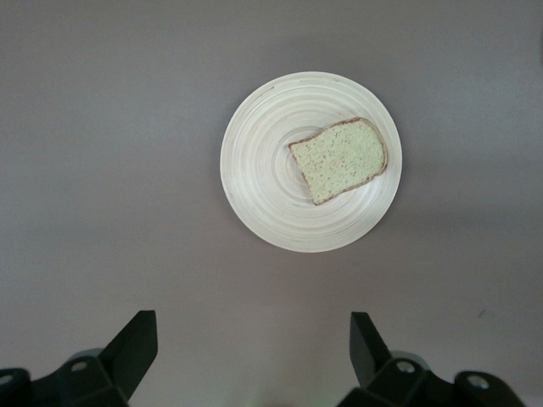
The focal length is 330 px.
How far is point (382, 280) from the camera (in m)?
0.62
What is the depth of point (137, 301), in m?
0.68
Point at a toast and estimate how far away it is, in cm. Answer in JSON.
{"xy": [339, 159], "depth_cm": 54.8}
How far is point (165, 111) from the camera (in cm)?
59.0
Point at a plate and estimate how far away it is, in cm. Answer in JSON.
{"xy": [262, 179], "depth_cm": 58.3}
